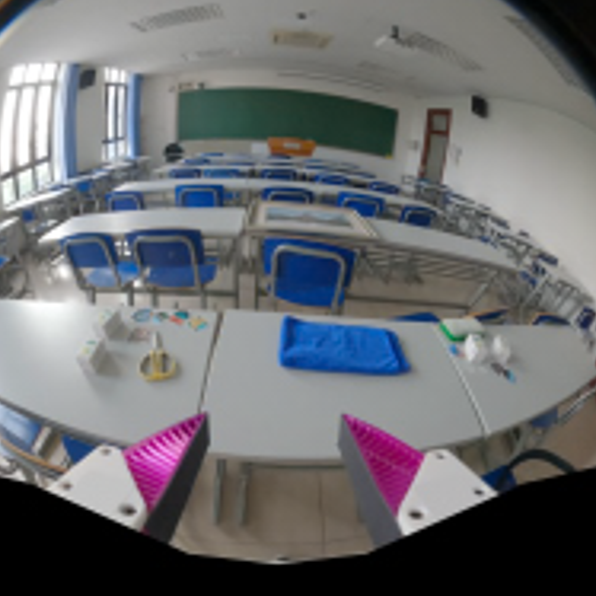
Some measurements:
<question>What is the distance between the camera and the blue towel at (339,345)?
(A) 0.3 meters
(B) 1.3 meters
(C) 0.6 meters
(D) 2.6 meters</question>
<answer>(C) 0.6 meters</answer>
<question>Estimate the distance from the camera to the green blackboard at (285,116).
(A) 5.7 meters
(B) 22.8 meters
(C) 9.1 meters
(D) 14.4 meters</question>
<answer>(A) 5.7 meters</answer>
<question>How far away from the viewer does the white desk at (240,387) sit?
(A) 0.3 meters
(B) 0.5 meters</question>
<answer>(B) 0.5 meters</answer>
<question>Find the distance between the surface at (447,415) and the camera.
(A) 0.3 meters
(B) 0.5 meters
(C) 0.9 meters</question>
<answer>(B) 0.5 meters</answer>
